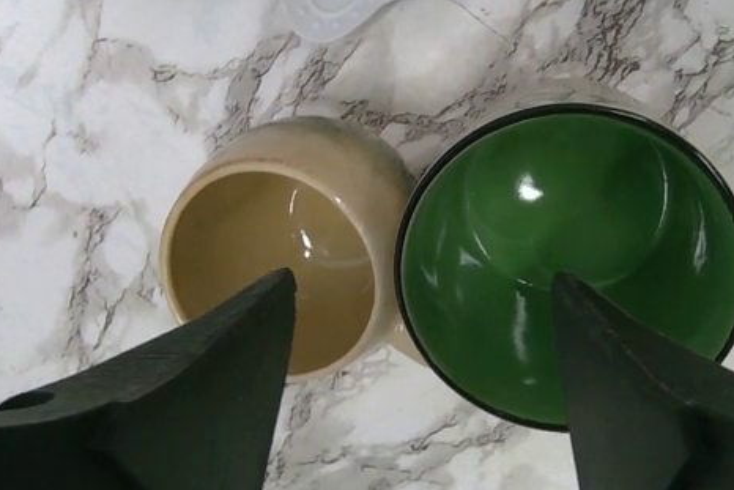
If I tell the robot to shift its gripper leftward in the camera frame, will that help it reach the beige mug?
yes

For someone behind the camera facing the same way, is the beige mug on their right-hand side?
no

